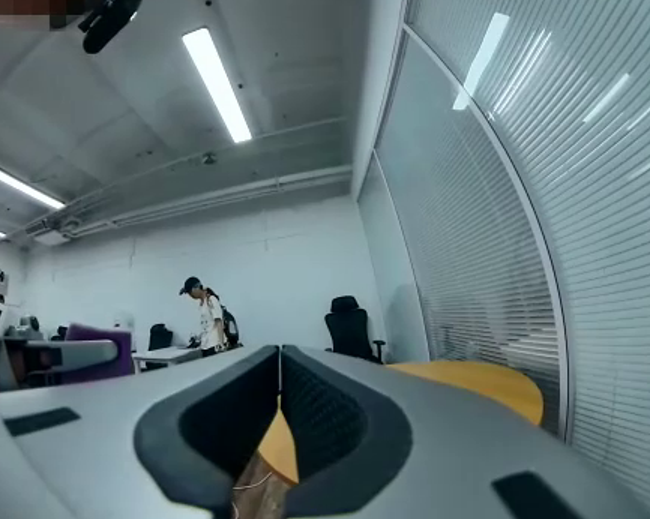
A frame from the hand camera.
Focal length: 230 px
What's the camera's distance to the surface at column 445, row 323?
4.6ft
How much distance separates the camera from the surface at column 186, row 62?
5.8ft
Looking at this photo, what's the depth of the surface at column 155, row 306?
9.9ft
